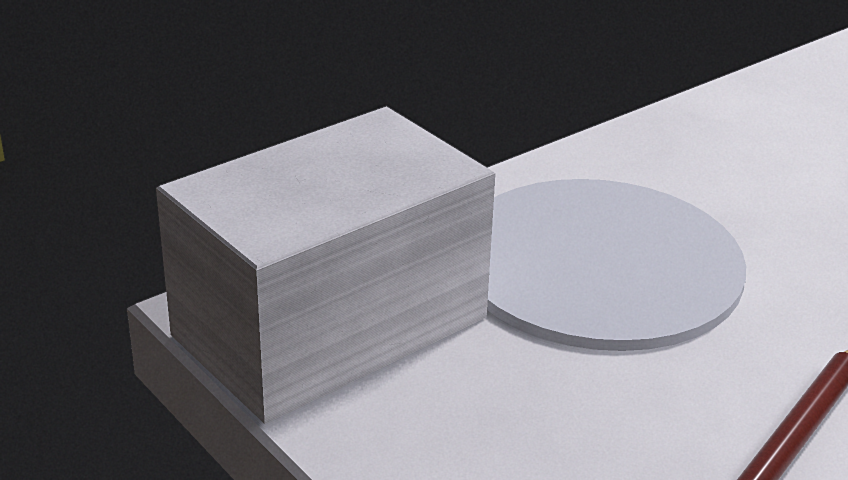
how far away is the coaster at (x=610, y=265) from the block at (x=325, y=257) Answer: around 115 mm
How far back from the lens is the spot at (x=413, y=199)? Answer: around 366 mm
Identify whichever of the spot at (x=499, y=135) and the coaster at (x=610, y=265) lies farther from the camera. Answer: the spot at (x=499, y=135)
